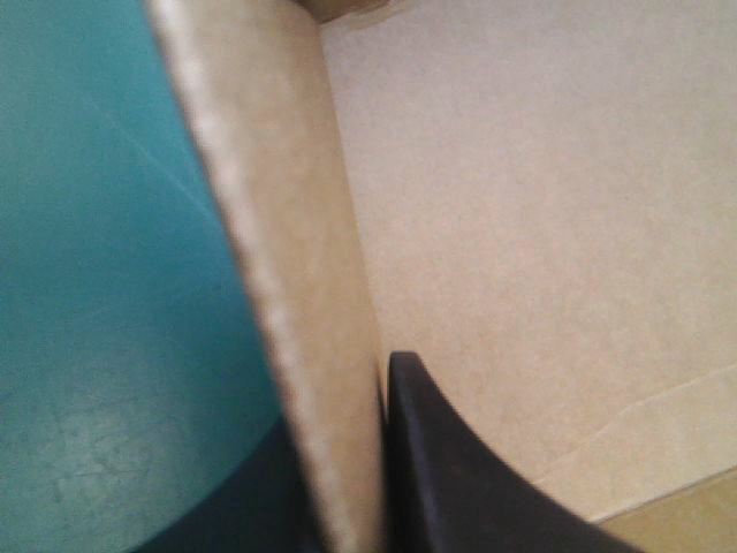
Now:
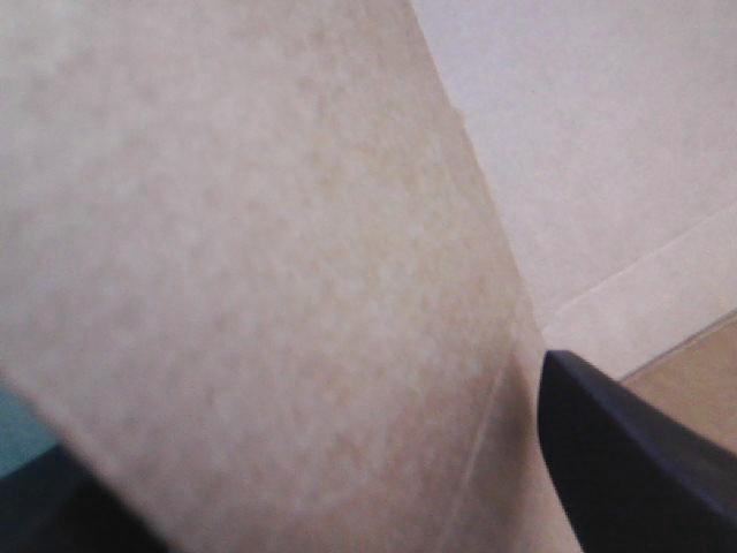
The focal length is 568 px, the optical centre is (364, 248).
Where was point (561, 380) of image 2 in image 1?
on the gripper
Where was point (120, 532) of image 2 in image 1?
on the gripper
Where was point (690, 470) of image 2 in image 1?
on the gripper
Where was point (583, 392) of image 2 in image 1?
on the gripper
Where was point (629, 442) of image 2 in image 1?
on the gripper
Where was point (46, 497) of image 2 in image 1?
on the gripper
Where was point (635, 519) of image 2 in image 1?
on the gripper
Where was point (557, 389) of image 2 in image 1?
on the gripper
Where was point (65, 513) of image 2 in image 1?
on the gripper
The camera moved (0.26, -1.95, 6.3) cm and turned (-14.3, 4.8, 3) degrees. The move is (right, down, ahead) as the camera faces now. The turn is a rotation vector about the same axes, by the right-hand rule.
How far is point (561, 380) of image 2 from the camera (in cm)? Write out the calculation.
Same point in image 1: it moves with the camera, so can't triangulate
Depth ~ 10.7 cm
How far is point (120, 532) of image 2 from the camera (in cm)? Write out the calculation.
Same point in image 1: it moves with the camera, so can't triangulate
Depth ~ 8.4 cm
